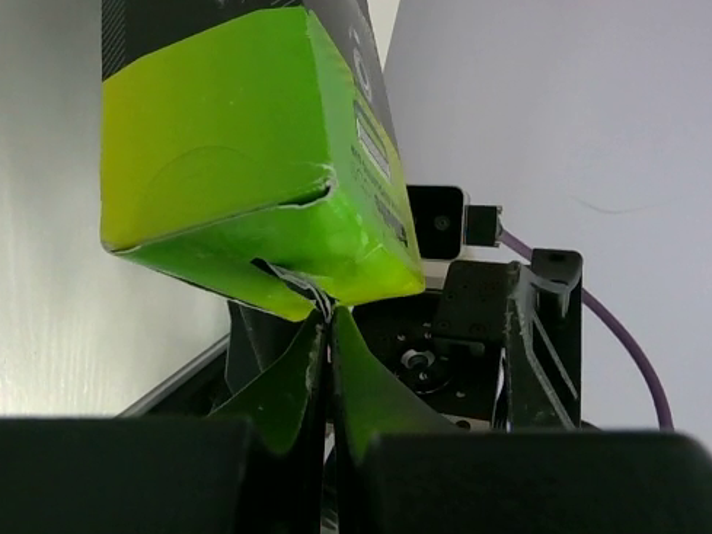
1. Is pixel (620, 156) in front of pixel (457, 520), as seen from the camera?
no
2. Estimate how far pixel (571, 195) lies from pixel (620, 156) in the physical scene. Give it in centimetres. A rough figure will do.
Going straight from pixel (620, 156) to pixel (571, 195) covers 6 centimetres.
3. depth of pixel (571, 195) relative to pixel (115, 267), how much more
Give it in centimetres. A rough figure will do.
Subtracting the depth of pixel (115, 267) from that of pixel (571, 195) gives 31 centimetres.
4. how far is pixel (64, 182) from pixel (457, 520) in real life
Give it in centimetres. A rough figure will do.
A string stretched from pixel (457, 520) to pixel (64, 182) would measure 23 centimetres.
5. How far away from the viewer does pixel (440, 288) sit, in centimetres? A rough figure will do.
Pixel (440, 288) sits 28 centimetres from the camera.
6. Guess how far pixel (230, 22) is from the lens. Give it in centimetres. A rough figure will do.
From the look of it, pixel (230, 22) is 13 centimetres from the camera.
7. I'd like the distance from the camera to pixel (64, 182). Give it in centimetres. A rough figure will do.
Looking through the camera, pixel (64, 182) is about 22 centimetres away.
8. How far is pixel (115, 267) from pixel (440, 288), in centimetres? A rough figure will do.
Measured point to point, pixel (115, 267) and pixel (440, 288) are 16 centimetres apart.
